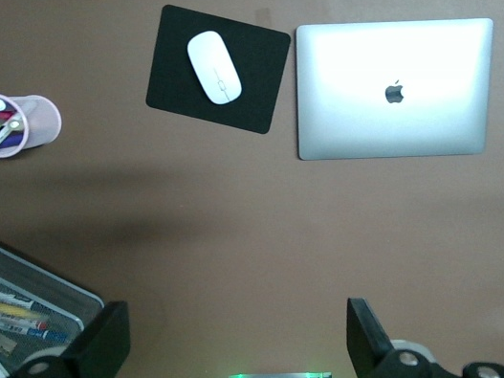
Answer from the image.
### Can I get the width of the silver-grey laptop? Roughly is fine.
Roughly 21 centimetres

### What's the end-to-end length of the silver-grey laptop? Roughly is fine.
Roughly 30 centimetres

